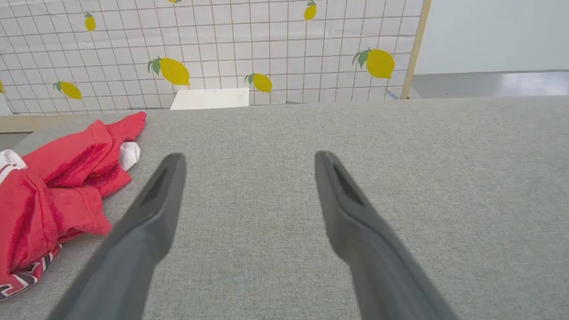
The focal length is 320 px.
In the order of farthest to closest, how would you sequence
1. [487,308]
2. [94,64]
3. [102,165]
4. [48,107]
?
[48,107] → [94,64] → [102,165] → [487,308]

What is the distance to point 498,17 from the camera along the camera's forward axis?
1.075 metres

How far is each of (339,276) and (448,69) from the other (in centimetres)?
115.1

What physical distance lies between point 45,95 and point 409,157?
3.499 ft

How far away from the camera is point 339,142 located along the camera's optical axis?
36.8 cm

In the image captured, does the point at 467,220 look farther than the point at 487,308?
Yes

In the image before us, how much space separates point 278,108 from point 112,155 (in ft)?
0.741

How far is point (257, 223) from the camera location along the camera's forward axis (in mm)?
274

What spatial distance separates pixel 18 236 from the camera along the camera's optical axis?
208 millimetres

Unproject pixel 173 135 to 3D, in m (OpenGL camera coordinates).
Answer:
(-0.138, 0.031, -0.383)

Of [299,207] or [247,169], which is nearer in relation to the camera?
[299,207]

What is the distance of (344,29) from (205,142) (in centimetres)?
64.9

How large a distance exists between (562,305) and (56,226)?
0.358 m

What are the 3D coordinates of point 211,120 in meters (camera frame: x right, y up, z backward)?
(-0.097, 0.054, -0.413)

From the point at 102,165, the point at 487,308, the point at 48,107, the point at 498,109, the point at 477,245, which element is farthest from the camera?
the point at 48,107

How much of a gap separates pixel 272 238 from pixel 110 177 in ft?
0.563

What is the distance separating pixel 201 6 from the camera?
0.786 metres

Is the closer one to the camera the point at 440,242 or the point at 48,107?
the point at 440,242

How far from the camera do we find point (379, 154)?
351mm

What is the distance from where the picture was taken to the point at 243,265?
0.245m

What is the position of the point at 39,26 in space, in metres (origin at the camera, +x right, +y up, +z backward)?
(-0.676, 0.373, -0.769)

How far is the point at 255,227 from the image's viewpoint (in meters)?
0.272

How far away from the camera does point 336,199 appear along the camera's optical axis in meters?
0.092
